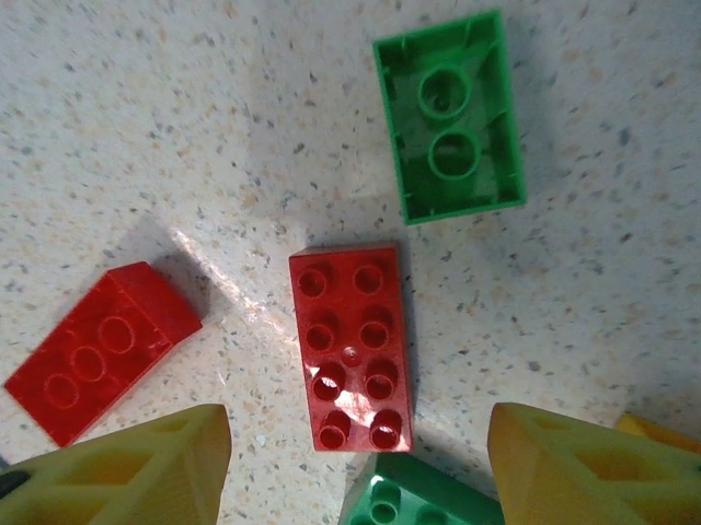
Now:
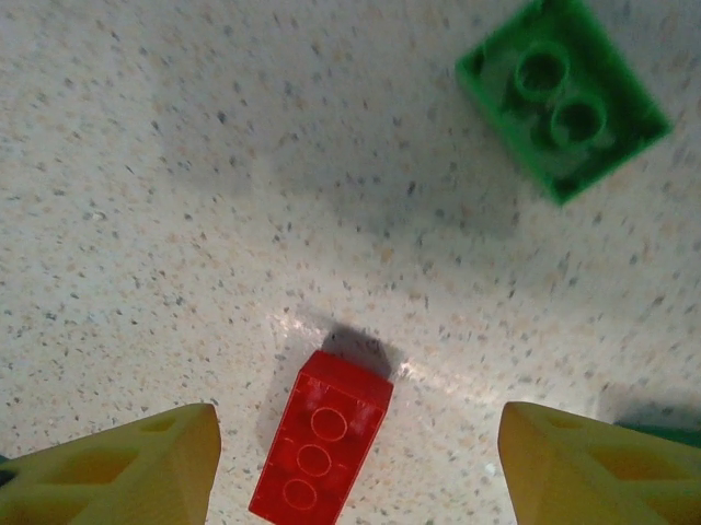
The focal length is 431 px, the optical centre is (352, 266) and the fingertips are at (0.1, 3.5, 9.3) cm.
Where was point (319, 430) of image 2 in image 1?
[105, 337]
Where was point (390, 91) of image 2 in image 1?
[319, 43]
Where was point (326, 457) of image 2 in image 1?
[101, 365]
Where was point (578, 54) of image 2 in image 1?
[485, 95]
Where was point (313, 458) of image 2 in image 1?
[88, 362]
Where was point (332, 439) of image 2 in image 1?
[115, 350]
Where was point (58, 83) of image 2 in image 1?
out of view
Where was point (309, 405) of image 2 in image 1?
[106, 309]
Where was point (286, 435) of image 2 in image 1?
[70, 328]
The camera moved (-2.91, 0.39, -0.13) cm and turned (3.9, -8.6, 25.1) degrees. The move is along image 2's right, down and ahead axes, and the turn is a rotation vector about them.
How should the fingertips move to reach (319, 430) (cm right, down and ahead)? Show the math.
Match in image 1: (105, 337)
Lens distortion: small
Without the rotation = (105, 337) rotated by (-3.9, 8.6, -25.1) degrees = (235, 442)
Disparity in x = 235 - 319 = -84 px
Pixels from centre = 235 - 352 = -117 px
Depth = (focal length * move right - pixels from centre * move ahead) / disparity = (431 * (-2.91) - (-117) * (-0.13)) / (-84) = (-1254.21 - 15.21) / (-84) = -1269.42 / (-84) = 15.1 cm
Right of the camera = (x - centre x) * depth / focal length = (319 - 352) * 15.1 / 431 = -1.2 cm
Down from the camera = (y - centre y) * depth / focal length = (430 - 266) * 15.1 / 431 = 5.7 cm
From the fingertips = (right, down, depth) - fingertips = (-1.2, 5.7, 15.1) - (0.1, 3.5, 9.3) = (-1.3, 2.2, 5.8) cm
If I closed now, would that point be between the fingertips? no
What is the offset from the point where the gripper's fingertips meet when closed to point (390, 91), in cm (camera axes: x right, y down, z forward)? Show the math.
Match in image 1: (319, 43)
Lens distortion: small
Without the rotation = (319, 43) rotated by (-3.9, 8.6, -25.1) degrees = (301, 101)
Disparity in x = 301 - 390 = -89 px
Pixels from centre = 301 - 352 = -51 px
Depth = (focal length * move right - pixels from centre * move ahead) / disparity = (431 * (-2.91) - (-51) * (-0.13)) / (-89) = (-1254.21 - 6.63) / (-89) = -1260.84 / (-89) = 14.2 cm
Right of the camera = (x - centre x) * depth / focal length = (390 - 352) * 14.2 / 431 = 1.3 cm
Down from the camera = (y - centre y) * depth / focal length = (91 - 266) * 14.2 / 431 = -5.8 cm
From the fingertips = (right, down, depth) - fingertips = (1.3, -5.8, 14.2) - (0.1, 3.5, 9.3) = (1.2, -9.3, 4.9) cm
If I closed now, would that point be between the fingertips? no
